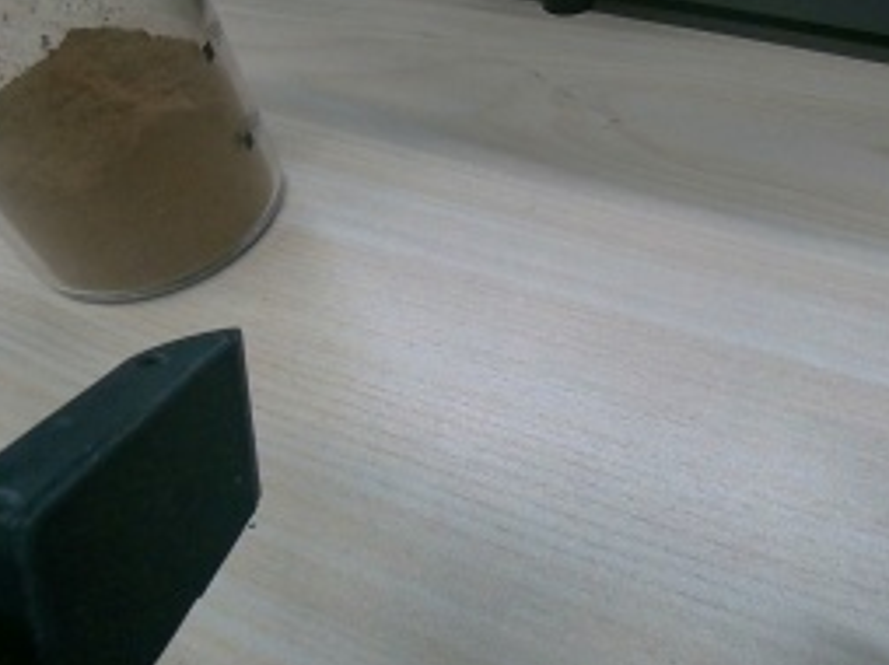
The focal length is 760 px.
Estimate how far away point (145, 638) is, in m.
0.070
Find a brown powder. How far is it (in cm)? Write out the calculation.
Pixel: (124, 173)
Opposite edges: (47, 61), (214, 268)
Apparent size = sqrt((214 - 47)**2 + (268 - 61)**2) = 266 px
True size ~ 6.8 cm
Depth = focal length * true size / apparent size = 760 * 6.8 / 266 = 19.4 cm
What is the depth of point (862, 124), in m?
0.253
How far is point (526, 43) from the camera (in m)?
0.308
